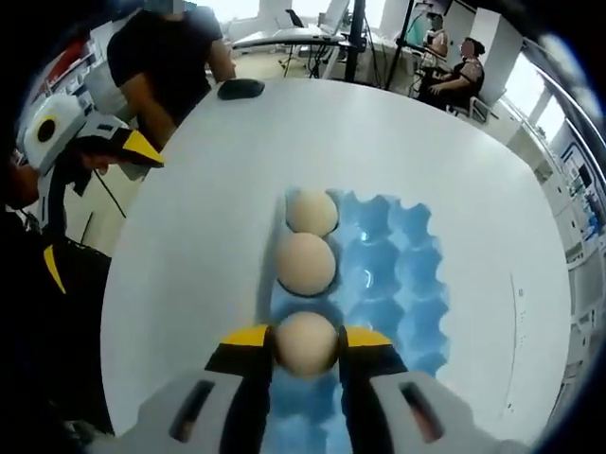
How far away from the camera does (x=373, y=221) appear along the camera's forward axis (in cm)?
17.2

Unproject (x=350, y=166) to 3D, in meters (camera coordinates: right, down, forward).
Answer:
(0.057, -0.084, 0.236)

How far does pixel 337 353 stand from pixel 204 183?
22.5 centimetres

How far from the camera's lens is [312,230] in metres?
0.143

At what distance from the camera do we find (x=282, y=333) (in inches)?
3.63

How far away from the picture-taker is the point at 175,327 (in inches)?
5.60

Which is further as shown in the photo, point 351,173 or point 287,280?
point 351,173

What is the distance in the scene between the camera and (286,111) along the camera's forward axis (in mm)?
292

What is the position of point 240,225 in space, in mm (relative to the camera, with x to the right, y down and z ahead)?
(-65, -8, 192)

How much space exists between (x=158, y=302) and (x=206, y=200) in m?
0.124

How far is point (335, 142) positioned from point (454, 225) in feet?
0.655

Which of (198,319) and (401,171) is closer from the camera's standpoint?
(198,319)

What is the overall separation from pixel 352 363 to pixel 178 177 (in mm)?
274

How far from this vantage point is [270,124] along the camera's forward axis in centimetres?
27.1

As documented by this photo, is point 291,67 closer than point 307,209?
No

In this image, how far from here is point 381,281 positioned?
0.476 feet

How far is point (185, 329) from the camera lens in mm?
143
